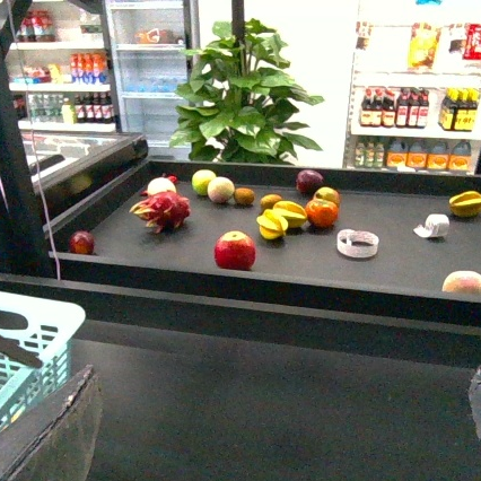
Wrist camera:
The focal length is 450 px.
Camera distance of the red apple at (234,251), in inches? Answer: Depth: 39.2 inches.
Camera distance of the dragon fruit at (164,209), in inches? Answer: Depth: 46.5 inches.
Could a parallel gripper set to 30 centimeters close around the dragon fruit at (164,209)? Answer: yep
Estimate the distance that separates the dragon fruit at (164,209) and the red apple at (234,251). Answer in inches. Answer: The distance is about 11.4 inches.
